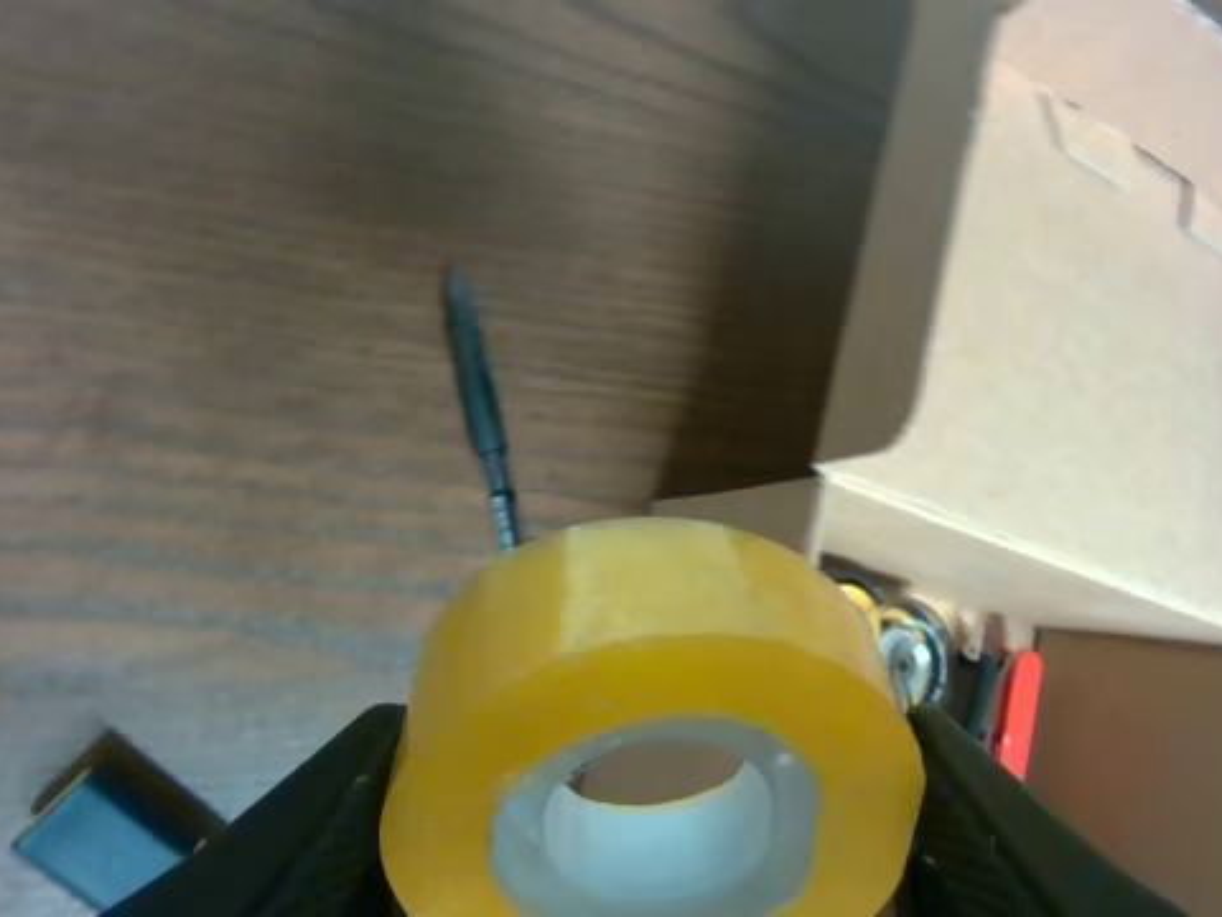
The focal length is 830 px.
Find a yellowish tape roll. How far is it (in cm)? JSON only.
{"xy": [650, 632], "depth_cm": 7.0}
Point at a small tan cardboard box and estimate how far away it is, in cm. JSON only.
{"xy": [1141, 416], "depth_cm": 24.0}
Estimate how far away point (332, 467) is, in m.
0.244
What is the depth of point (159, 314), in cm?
22.9
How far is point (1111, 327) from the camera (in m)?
0.237
